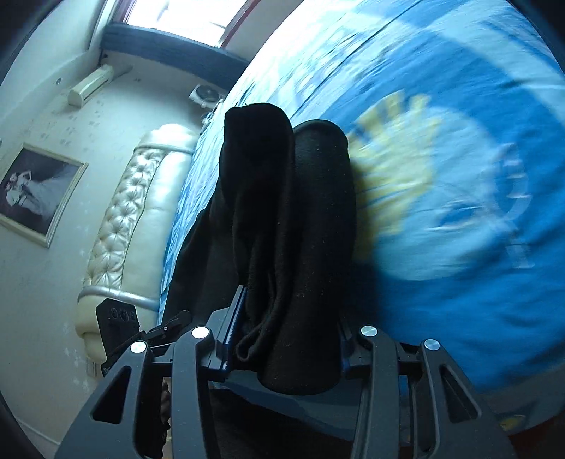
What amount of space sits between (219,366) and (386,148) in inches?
6.03

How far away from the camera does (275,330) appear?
0.093m

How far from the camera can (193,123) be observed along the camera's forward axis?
7.028 feet

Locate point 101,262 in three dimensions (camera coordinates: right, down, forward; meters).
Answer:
(-1.150, 0.157, 0.984)

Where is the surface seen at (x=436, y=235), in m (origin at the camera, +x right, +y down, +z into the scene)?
(0.074, -0.001, 0.088)

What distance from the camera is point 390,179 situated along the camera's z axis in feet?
0.391

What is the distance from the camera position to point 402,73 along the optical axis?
0.120 metres

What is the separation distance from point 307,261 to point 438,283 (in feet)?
0.213

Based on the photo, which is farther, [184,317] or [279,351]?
[184,317]

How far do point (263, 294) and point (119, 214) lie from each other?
157.4 centimetres

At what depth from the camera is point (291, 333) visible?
0.289 feet

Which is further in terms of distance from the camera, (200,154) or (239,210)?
(200,154)

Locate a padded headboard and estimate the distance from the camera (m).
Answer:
(141, 211), 1.244 m

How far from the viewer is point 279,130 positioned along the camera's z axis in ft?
0.384

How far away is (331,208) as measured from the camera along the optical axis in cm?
10.7

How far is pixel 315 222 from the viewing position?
10.6 cm

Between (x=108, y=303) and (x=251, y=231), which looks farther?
(x=108, y=303)

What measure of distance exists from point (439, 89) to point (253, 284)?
0.576ft
